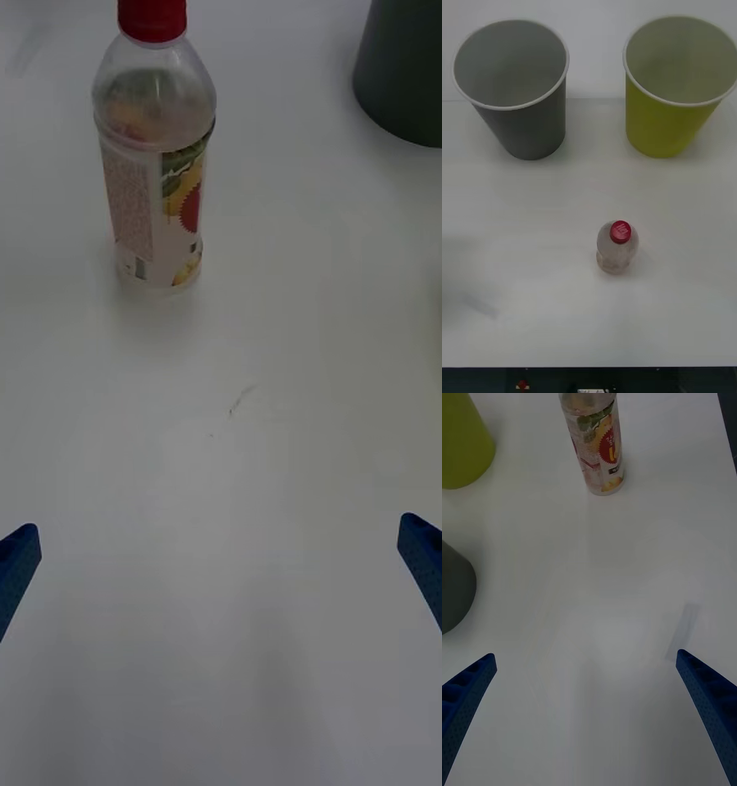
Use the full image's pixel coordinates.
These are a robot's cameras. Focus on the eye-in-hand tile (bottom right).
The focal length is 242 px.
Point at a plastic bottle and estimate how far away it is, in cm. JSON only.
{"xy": [596, 445], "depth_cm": 30.3}
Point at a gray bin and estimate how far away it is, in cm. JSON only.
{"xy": [454, 590], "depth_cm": 34.5}
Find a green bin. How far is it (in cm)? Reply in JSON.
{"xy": [462, 445], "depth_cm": 41.6}
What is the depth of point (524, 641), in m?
0.353
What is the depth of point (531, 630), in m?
0.356
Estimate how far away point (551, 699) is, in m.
0.320
